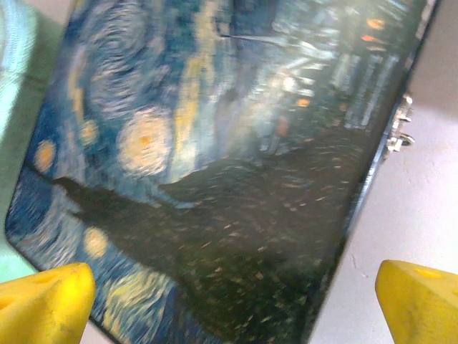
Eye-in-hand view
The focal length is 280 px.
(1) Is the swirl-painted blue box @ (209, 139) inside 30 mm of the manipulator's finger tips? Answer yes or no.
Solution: no
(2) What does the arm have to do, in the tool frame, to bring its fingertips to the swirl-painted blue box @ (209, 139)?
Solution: left 10 mm / up 36 mm / forward 35 mm
